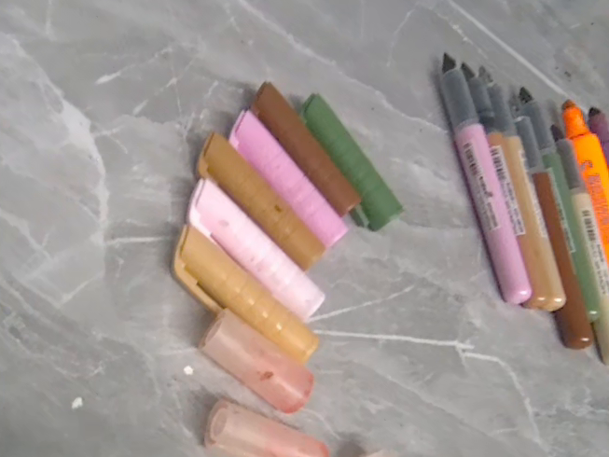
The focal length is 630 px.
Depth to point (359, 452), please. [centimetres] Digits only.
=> 22
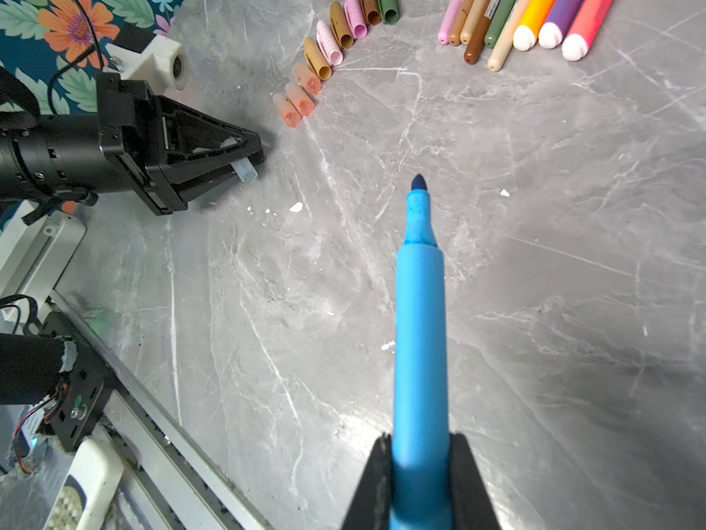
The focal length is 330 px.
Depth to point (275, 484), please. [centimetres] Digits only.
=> 23
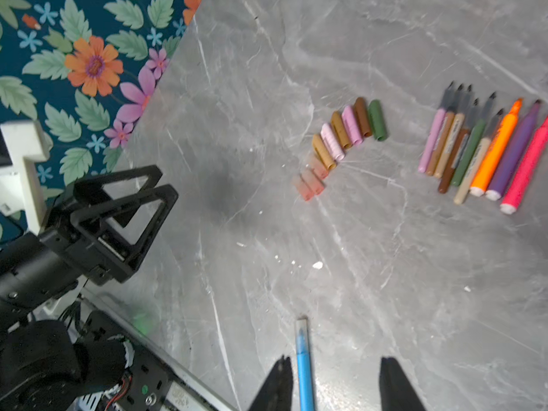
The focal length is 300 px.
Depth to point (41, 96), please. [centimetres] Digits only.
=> 63
